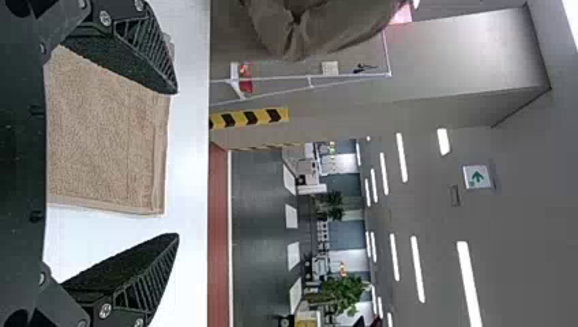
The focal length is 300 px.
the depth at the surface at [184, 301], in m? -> Estimated at 0.565 m.
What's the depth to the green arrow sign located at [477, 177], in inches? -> Its depth is about 113.5 in.
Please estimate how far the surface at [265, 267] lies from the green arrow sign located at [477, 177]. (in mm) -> About 3135 mm, straight-line.
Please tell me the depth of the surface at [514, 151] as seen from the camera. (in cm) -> Its depth is about 254.3 cm.
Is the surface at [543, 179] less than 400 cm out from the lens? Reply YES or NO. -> YES.
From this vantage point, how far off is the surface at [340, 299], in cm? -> Somewhere near 832.0 cm.
